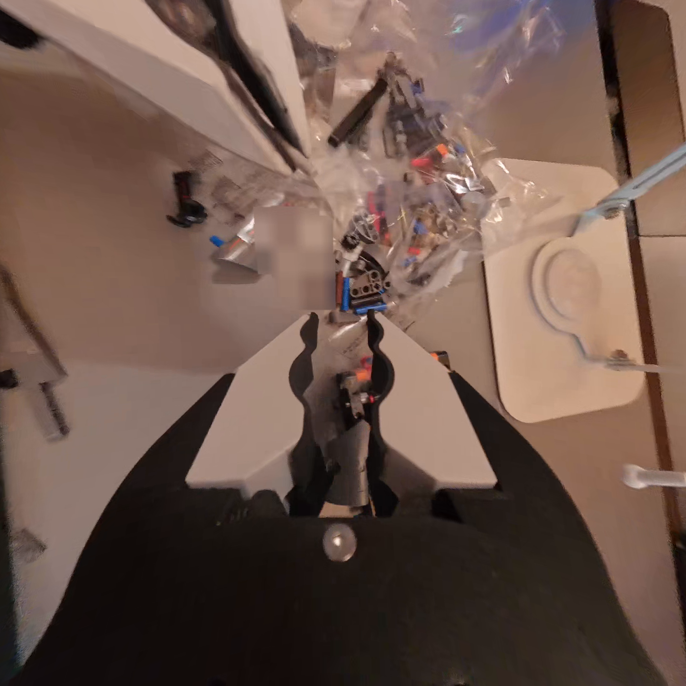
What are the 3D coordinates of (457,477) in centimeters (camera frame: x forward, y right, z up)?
(6.4, 2.5, -3.0)

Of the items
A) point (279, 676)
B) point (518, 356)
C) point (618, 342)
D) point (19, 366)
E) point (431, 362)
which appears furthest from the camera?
point (618, 342)

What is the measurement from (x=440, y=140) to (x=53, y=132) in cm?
25.7

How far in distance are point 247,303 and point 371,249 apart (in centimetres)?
9.6

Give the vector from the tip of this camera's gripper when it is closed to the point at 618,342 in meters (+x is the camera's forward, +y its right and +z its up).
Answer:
(0.119, 0.259, -0.015)

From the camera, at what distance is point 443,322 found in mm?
231

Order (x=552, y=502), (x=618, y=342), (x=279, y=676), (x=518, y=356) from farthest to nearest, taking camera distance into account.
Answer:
1. (x=618, y=342)
2. (x=518, y=356)
3. (x=552, y=502)
4. (x=279, y=676)

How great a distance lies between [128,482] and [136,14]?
96 mm

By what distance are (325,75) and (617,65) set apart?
33.2 cm

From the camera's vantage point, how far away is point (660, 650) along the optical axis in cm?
26.8

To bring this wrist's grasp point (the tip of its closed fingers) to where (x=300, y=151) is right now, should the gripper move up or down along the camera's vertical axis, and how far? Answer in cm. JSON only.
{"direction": "up", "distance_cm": 4.1}

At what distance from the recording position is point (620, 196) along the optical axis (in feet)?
0.791

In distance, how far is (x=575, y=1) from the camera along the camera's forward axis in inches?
11.24

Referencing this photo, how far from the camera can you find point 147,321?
0.584ft

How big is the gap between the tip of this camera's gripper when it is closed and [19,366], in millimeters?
177

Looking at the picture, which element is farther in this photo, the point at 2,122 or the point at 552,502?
the point at 2,122

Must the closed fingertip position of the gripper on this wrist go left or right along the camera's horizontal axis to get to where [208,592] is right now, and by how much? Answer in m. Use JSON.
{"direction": "left", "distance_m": 0.021}

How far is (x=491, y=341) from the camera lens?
0.242m

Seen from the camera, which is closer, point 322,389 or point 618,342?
point 322,389

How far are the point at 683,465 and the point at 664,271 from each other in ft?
0.655

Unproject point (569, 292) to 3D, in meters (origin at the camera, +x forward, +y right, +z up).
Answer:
(0.252, 0.199, 0.045)

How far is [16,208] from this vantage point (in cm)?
16.3

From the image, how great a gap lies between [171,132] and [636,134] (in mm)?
440

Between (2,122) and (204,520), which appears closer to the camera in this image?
(204,520)

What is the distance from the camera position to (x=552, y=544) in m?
0.053

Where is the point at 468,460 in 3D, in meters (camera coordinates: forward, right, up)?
(0.067, 0.029, -0.027)

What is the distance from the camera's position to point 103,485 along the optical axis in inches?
6.61
